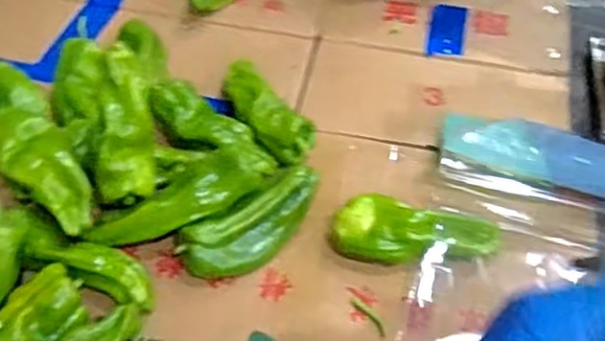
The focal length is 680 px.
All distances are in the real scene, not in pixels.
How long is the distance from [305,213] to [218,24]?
1.006ft

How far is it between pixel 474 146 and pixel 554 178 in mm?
86

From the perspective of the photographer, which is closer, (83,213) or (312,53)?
(83,213)

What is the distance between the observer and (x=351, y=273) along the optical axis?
0.625 meters

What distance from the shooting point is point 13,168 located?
610 mm

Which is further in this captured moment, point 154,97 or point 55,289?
point 154,97

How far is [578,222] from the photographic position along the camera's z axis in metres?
0.649

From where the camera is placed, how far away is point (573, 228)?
643 mm

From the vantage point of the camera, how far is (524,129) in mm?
715

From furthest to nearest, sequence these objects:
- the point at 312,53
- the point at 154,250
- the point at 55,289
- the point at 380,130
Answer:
the point at 312,53, the point at 380,130, the point at 154,250, the point at 55,289

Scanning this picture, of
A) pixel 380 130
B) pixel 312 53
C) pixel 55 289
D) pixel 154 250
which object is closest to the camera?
pixel 55 289

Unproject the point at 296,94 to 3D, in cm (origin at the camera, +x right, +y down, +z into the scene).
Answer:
(-0.7, -8.6, 76.0)

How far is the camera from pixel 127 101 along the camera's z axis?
0.598m

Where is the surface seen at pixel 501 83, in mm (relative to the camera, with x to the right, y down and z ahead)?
(225, -98, 766)

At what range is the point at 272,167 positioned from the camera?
66.8cm

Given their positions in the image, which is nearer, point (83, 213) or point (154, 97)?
point (83, 213)

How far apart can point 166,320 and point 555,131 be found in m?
0.446

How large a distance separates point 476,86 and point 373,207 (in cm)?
23.1

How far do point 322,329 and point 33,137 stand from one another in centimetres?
31.8

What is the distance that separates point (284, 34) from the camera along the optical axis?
2.691ft

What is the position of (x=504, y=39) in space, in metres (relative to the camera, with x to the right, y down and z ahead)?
(0.240, -0.155, 0.807)

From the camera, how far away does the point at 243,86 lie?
70.4 centimetres

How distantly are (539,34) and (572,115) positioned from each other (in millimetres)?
119
